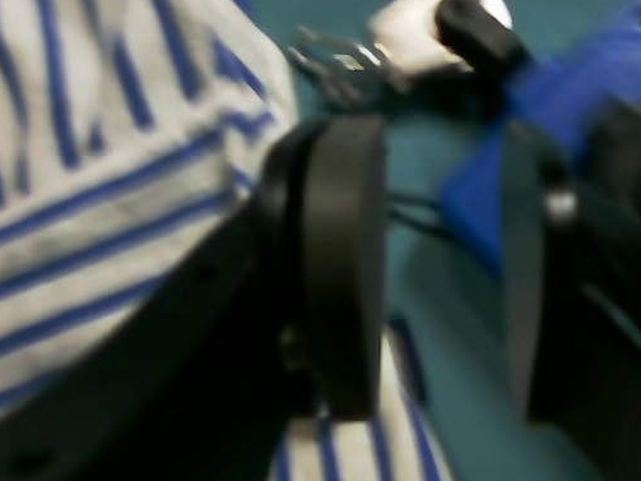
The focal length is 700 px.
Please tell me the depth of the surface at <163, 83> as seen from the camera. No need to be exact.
The surface at <163, 83> sits about 24 centimetres away.

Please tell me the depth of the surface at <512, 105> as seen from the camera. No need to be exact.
The surface at <512, 105> sits about 21 centimetres away.

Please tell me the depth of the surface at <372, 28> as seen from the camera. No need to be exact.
The surface at <372, 28> sits about 23 centimetres away.

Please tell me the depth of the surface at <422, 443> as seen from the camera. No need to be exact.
The surface at <422, 443> sits about 23 centimetres away.

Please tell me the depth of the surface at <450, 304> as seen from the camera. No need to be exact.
The surface at <450, 304> sits about 24 centimetres away.

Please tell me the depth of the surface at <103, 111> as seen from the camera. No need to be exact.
The surface at <103, 111> sits about 25 centimetres away.

